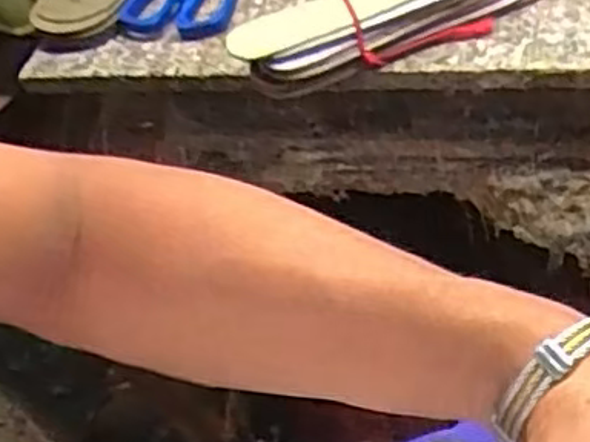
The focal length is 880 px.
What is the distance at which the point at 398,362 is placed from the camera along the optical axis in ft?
1.073

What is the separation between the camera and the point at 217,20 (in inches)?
26.87

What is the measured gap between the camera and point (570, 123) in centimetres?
57.6

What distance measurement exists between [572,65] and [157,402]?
30.36 inches

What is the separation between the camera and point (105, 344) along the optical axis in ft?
1.318

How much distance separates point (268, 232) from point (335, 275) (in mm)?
35

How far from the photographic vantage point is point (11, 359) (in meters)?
1.172

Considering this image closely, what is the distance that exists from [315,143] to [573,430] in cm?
43.3

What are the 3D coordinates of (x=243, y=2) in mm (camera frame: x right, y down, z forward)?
(-35, -170, 699)

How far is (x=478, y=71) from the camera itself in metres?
0.574

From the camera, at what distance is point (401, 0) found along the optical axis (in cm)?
59.8

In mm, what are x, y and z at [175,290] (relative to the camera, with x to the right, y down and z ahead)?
(-43, 27, 364)

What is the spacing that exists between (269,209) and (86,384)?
0.873m

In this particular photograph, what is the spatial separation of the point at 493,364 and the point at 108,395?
3.092ft

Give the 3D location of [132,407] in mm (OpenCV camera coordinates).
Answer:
(-188, 230, 1173)

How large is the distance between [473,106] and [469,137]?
26 mm

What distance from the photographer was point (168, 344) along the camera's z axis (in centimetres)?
38.2

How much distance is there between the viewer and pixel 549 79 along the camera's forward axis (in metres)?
0.557
